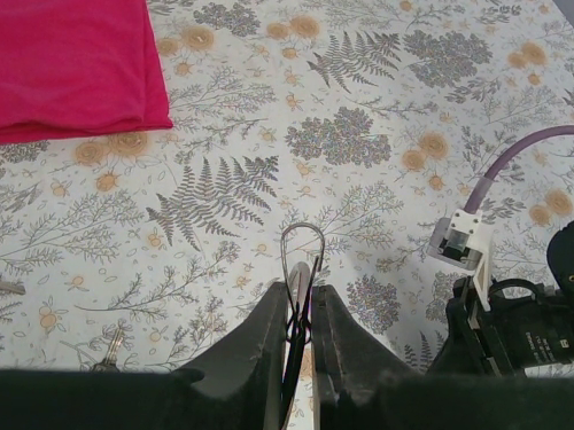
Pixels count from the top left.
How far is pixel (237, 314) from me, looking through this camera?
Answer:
43.0 centimeters
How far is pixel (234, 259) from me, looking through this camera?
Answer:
45.4 centimeters
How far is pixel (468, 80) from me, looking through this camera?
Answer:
63.0 centimeters
